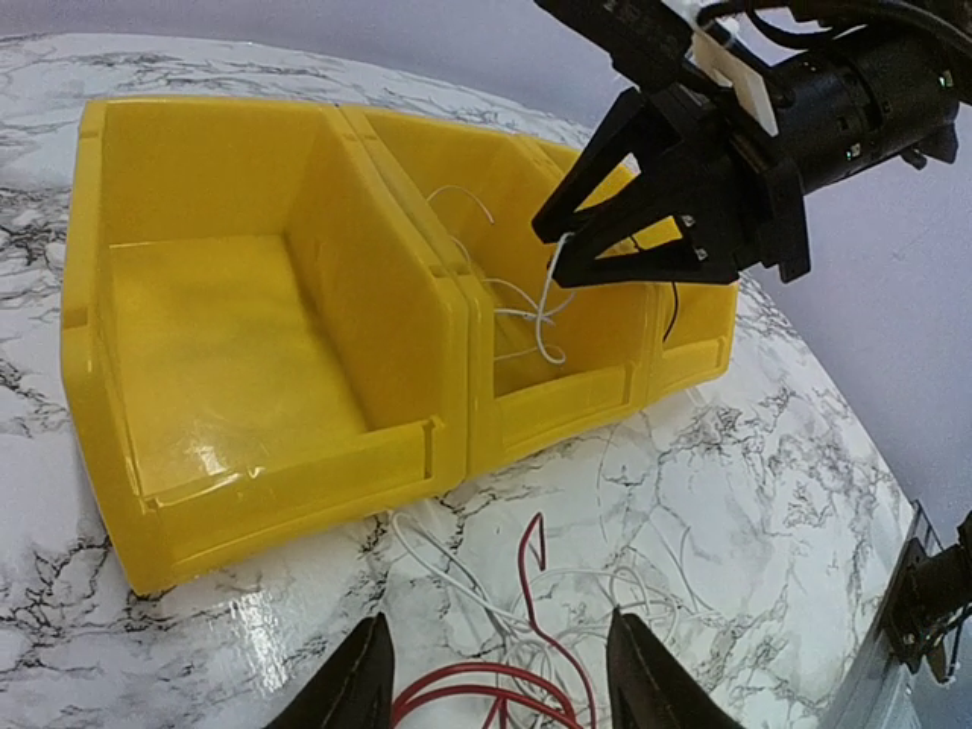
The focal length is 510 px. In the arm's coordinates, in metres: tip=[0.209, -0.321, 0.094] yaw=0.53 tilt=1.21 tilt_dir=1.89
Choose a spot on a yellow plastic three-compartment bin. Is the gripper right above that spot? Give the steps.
Yellow plastic three-compartment bin: pixel (284, 340)
Going straight down, the gripper lands at: (379, 682)
Error right in the picture ≈ -0.062 m
Error up in the picture ≈ 0.133 m
Picture right, in the arm's axes = (cos(yaw), sin(yaw)) = (cos(0.53), sin(0.53)) = (0.863, 0.506)
Picture up, in the arm's axes = (-sin(yaw), cos(yaw)) = (-0.506, 0.863)
Move = error right × picture right + error up × picture up = -0.062 × (0.863, 0.506) + 0.133 × (-0.506, 0.863) = (-0.121, 0.083) m
New position = tip + move = (0.209, -0.321) + (-0.121, 0.083) = (0.088, -0.238) m
Distance to move = √((-0.121)² + 0.083²) = 0.147 m
Lined up (within 0.02 m)? 0.147 ≥ 0.02, so no
